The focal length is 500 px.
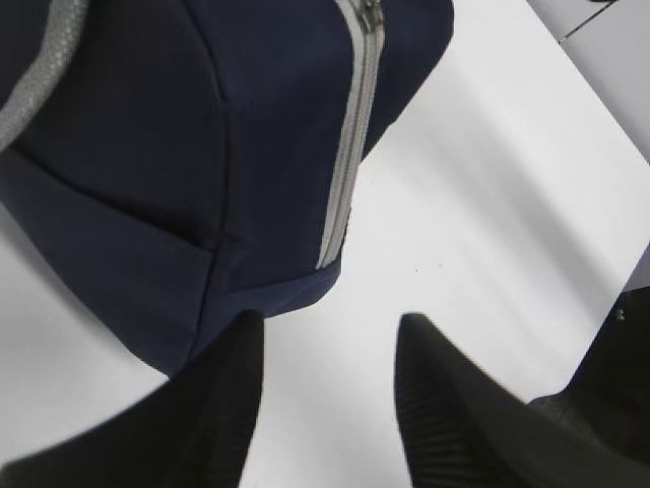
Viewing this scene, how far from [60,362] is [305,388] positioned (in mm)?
160

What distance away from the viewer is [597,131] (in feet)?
2.09

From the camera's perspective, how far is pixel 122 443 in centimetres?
6.3

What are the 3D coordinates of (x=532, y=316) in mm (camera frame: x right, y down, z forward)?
(199, 85, 482)

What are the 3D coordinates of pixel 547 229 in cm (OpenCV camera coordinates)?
(23.6, 0.1, 53.4)

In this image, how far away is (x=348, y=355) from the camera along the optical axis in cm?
38.5

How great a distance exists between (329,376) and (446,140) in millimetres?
273

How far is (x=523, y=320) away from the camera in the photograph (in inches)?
18.68

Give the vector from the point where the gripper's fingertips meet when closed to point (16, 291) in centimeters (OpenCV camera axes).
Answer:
(-18.7, 0.6, 18.1)

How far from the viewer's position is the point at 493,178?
52.4 centimetres

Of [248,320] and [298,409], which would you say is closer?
[248,320]

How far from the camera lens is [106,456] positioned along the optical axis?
0.195 feet

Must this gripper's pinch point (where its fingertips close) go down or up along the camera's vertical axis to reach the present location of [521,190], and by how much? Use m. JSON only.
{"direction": "up", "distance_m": 0.072}

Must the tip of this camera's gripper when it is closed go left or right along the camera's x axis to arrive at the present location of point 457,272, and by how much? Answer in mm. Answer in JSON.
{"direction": "right", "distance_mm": 119}

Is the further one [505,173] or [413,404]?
[505,173]

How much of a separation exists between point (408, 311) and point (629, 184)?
392mm

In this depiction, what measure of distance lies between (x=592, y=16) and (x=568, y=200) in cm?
27.2

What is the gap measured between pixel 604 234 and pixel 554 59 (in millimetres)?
239

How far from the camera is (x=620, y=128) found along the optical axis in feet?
2.19

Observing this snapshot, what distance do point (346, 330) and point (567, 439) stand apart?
1.067 ft

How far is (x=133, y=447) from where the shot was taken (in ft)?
0.20

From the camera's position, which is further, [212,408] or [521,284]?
[521,284]

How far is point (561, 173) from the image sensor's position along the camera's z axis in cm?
57.6

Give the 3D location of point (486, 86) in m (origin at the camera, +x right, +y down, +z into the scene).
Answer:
(0.184, -0.160, 0.571)

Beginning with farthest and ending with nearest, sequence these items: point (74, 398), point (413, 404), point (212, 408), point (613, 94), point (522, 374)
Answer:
point (613, 94) → point (522, 374) → point (74, 398) → point (413, 404) → point (212, 408)

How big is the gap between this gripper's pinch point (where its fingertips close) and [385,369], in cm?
28.9

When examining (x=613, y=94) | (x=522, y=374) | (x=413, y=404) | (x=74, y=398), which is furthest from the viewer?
(x=613, y=94)
